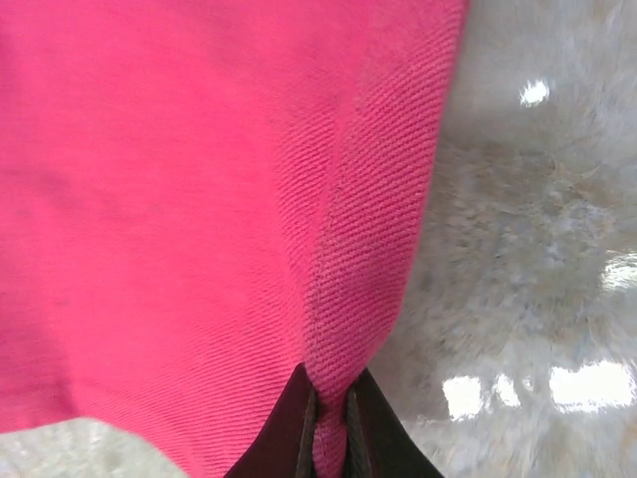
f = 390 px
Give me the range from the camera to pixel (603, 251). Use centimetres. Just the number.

9.4

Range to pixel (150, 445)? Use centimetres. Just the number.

17.9

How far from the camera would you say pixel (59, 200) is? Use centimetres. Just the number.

15.6

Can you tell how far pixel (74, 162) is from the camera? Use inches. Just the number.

6.0

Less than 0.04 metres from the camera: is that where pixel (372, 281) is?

No

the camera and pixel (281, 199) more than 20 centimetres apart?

No

